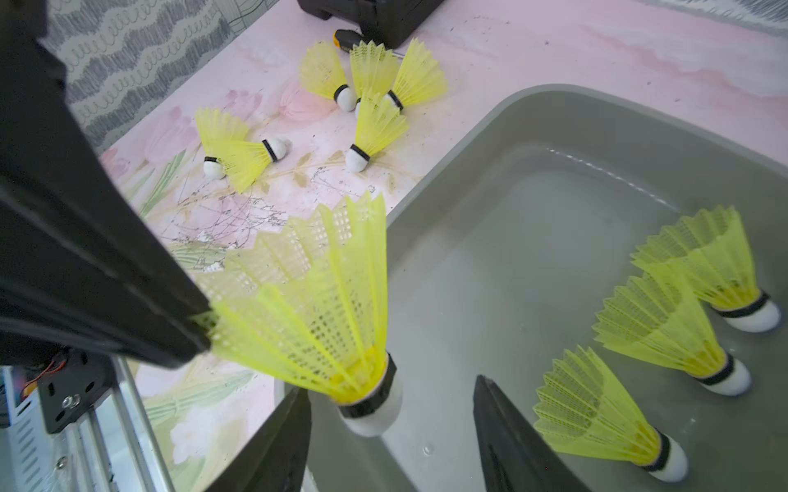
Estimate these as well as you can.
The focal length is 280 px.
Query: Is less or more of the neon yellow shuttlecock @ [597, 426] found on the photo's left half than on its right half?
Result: less
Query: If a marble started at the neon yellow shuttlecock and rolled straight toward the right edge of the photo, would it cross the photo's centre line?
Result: no
